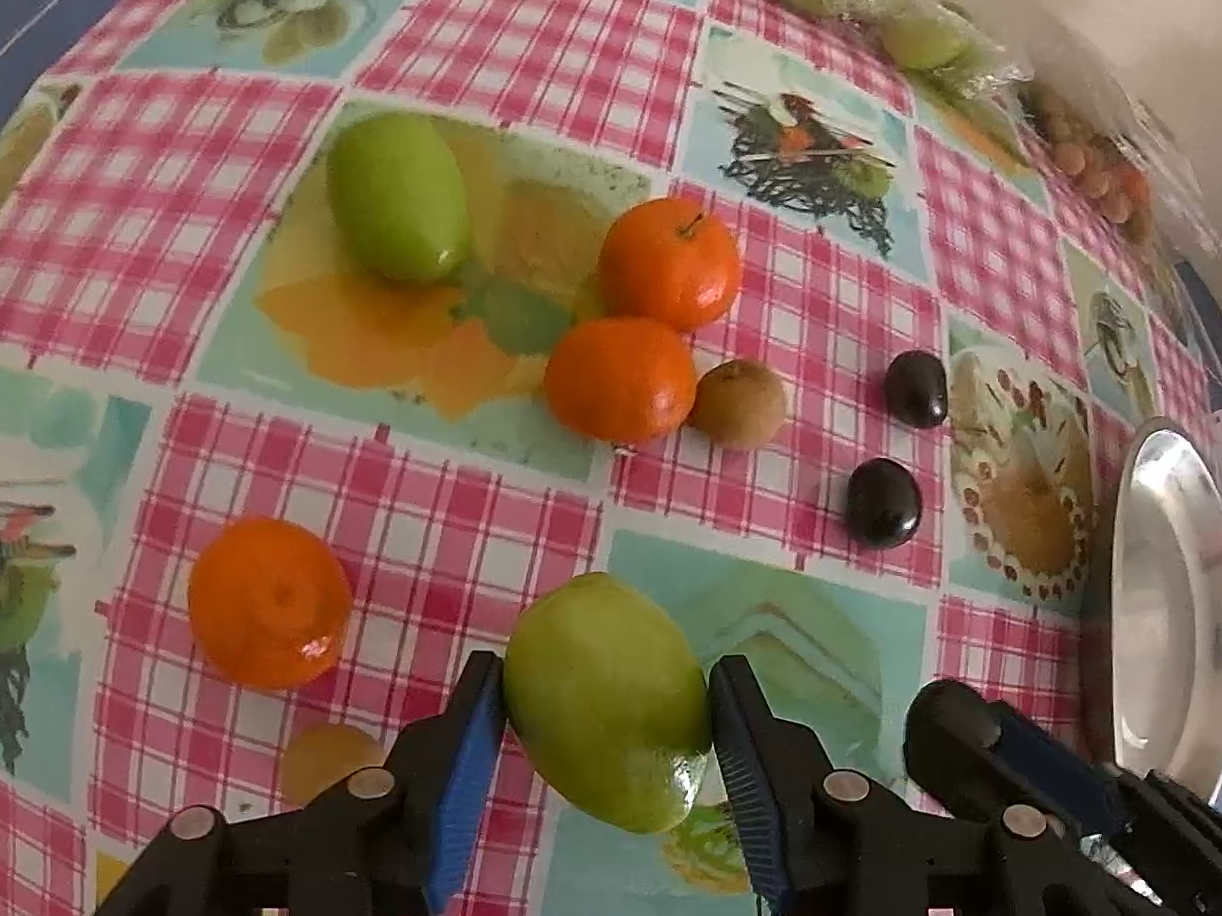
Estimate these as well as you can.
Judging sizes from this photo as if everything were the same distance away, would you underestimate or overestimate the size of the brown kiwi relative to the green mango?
underestimate
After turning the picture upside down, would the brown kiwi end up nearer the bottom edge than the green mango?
yes
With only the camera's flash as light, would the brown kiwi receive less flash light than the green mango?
yes
